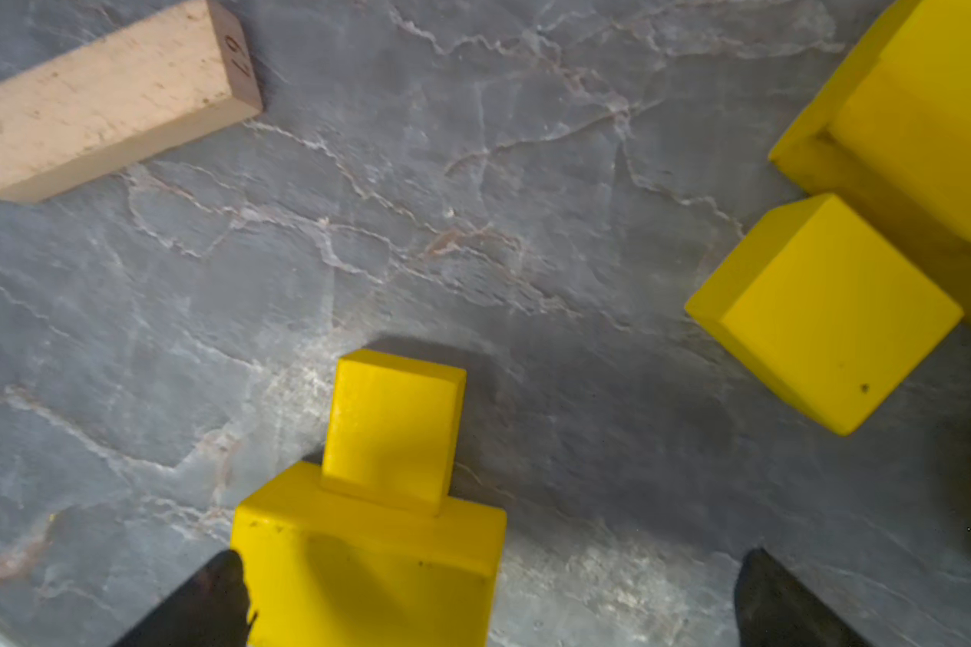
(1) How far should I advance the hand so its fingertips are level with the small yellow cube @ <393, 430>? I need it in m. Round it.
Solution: For the fingertips to be even with the small yellow cube @ <393, 430>, the arm must advance 0.03 m.
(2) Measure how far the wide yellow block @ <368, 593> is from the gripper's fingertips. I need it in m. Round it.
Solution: Distance from the claw tips to the wide yellow block @ <368, 593> is estimated at 0.03 m.
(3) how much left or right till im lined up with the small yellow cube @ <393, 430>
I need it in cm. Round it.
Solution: The side-to-side move that centers the gripper on the small yellow cube @ <393, 430> is 2 cm left.
